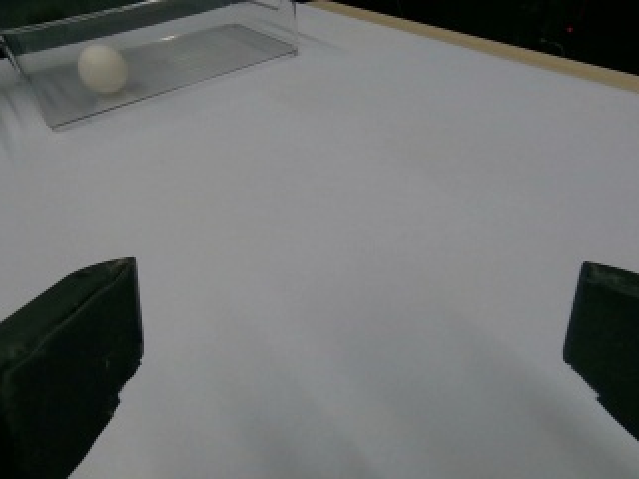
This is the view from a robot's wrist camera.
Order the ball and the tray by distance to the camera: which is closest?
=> the ball
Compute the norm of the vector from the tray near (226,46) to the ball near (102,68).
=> 13.3 centimeters
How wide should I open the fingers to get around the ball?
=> 3.8 centimeters
